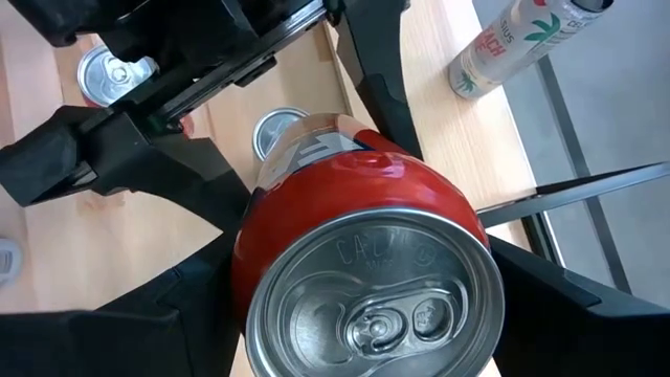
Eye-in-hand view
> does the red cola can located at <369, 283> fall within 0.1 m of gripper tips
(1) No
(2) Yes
2
